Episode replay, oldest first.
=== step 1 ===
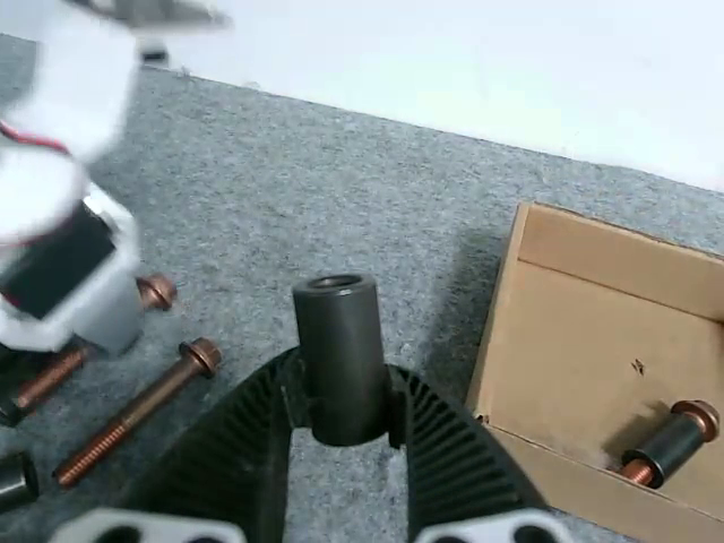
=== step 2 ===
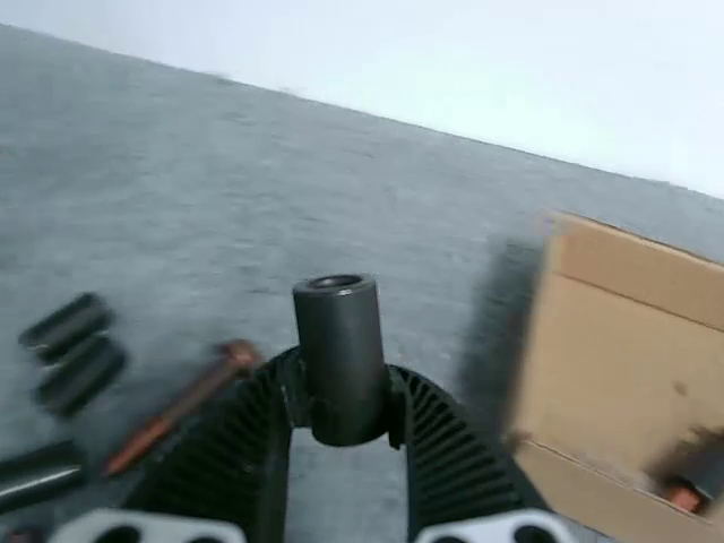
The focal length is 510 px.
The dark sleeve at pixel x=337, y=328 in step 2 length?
3.8 centimetres.
